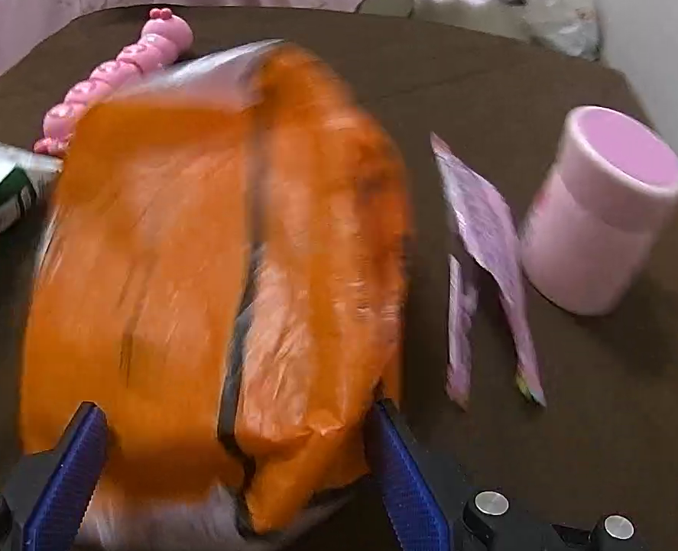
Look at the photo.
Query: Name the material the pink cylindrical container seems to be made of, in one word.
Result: Plastic
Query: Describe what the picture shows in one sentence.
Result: A gripper with blue-padded jaws is at a blurry orange plastic package on a dark brown surface, with a pink segmented toy, a torn pink wrapper and a pink cylindrical container around it.
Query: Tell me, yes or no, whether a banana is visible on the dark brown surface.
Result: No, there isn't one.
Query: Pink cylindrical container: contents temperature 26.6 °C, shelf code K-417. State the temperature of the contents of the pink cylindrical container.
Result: The contents of the pink cylindrical container are at 26.6 °C.
Query: How far from the camera would you say the pink cup @ (602,213) is (cm)?
Result: 14.4
Query: Is point (110,509) or is point (195,176) the farther one from the camera?
Result: point (195,176)
Query: Need the camera-distance difference: point (540,118) minus the orange plastic bag @ (220,282). (Unit: cm)
Result: 15.1
Query: Depth to point (472,387), please. (Unit: cm)
Result: 15.5
